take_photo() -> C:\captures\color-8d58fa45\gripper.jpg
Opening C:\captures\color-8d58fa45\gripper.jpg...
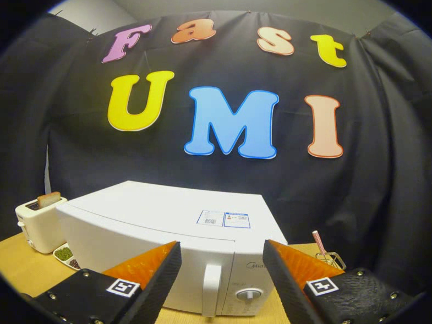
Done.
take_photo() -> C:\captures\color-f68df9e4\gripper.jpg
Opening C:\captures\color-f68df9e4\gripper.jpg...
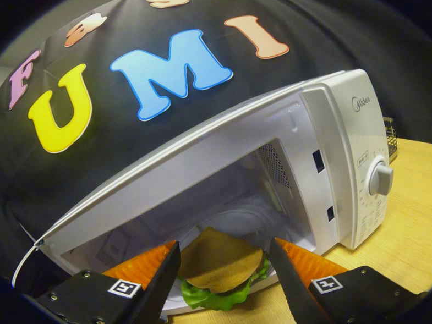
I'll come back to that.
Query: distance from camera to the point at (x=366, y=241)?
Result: 6 inches
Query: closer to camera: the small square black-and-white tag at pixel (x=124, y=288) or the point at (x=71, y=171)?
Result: the small square black-and-white tag at pixel (x=124, y=288)
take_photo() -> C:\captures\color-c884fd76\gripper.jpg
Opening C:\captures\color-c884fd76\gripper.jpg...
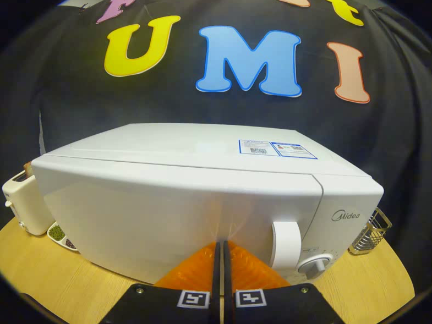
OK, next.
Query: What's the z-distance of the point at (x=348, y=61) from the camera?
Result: 16 inches
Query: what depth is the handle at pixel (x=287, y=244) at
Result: 4 inches
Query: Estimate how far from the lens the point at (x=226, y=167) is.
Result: 6 inches
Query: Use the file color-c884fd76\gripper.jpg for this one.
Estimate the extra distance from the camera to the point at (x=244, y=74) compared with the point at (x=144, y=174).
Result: 15 inches
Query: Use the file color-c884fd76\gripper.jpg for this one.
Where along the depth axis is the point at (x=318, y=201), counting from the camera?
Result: 4 inches
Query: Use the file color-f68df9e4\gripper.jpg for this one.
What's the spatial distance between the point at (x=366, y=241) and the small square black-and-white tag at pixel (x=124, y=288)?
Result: 11 inches
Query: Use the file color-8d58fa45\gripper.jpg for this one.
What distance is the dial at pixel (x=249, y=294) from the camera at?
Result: 7 inches
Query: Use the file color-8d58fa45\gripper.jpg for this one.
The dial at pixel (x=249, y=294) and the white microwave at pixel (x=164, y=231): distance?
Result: 6 inches
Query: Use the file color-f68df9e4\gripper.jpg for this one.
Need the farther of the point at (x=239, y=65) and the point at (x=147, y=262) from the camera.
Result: the point at (x=239, y=65)
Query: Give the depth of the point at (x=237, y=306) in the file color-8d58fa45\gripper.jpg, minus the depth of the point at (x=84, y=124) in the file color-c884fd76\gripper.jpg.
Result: -15 inches
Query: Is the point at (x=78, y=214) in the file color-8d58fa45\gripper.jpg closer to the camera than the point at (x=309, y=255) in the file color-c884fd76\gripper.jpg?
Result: no
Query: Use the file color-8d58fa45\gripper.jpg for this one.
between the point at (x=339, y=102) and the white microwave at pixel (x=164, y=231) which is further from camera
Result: the point at (x=339, y=102)
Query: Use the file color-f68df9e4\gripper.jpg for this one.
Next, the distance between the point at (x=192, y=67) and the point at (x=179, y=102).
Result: 6 inches
